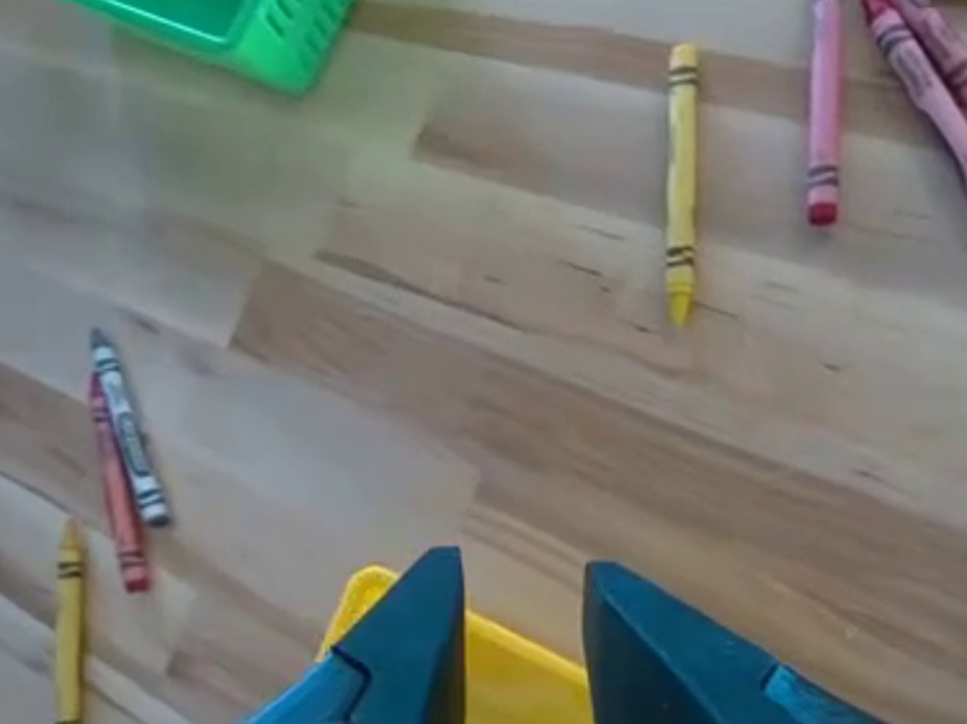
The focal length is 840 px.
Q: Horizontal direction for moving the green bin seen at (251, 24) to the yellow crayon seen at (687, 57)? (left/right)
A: right
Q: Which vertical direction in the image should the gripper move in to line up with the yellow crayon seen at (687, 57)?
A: up
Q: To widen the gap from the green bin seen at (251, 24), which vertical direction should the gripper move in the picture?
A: down
